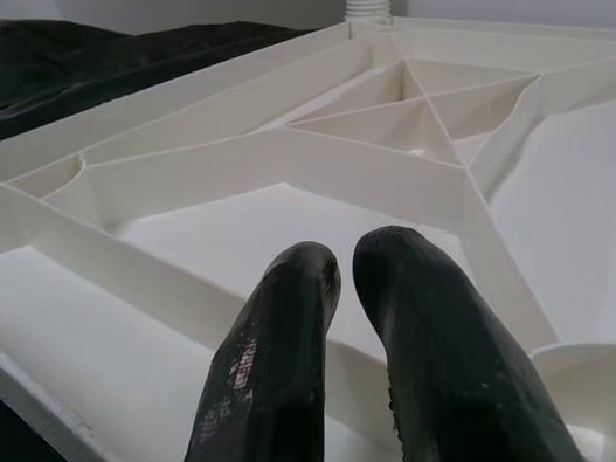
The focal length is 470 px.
the spot at pixel x=236, y=332 depth (cm): 7.1
the spot at pixel x=291, y=250 camera distance (cm): 9.0
distance camera to the spot at pixel x=364, y=62 (cm): 45.8
distance to the spot at pixel x=116, y=211 minus distance to the spot at pixel x=479, y=312 (cm): 14.6
